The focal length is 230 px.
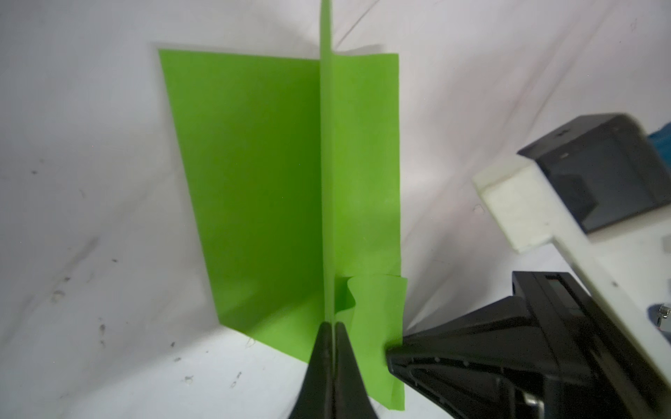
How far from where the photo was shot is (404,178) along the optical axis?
0.132m

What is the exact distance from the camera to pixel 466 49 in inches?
5.25

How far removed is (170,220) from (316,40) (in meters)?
0.094

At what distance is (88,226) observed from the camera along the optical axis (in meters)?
0.085

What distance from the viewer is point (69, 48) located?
7.6 cm

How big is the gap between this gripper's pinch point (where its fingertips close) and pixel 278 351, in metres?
0.044

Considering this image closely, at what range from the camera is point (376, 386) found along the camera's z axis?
14.8cm

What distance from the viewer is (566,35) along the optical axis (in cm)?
16.4

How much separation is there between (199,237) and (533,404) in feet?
0.534

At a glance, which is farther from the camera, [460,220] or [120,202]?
[460,220]

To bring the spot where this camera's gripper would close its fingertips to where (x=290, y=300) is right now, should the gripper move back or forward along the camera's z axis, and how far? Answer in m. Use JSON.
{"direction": "forward", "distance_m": 0.025}

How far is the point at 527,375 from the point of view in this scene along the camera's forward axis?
0.097 m

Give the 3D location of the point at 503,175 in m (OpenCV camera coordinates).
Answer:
(0.060, -0.010, 0.082)

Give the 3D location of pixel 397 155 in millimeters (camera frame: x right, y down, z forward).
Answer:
(35, -25, 126)

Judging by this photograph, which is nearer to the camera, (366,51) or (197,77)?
(197,77)

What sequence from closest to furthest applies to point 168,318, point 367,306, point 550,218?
point 550,218 → point 168,318 → point 367,306

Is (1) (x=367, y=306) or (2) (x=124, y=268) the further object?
(1) (x=367, y=306)

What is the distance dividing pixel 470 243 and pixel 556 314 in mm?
56

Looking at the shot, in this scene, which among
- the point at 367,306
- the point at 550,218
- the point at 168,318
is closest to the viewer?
the point at 550,218

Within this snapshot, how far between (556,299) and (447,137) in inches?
3.82

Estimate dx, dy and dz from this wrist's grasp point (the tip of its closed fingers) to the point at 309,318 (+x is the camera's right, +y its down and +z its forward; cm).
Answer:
(-1.1, 0.6, 3.0)

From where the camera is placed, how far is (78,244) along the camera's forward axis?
0.085 m

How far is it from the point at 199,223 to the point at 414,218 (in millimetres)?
112

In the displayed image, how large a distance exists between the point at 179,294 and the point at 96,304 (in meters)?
0.027

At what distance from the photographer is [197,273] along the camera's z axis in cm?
10.1

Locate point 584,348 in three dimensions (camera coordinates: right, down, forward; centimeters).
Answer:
(10.6, 5.7, 9.9)

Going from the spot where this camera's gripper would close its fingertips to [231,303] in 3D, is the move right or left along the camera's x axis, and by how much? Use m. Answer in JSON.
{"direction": "left", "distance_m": 0.046}
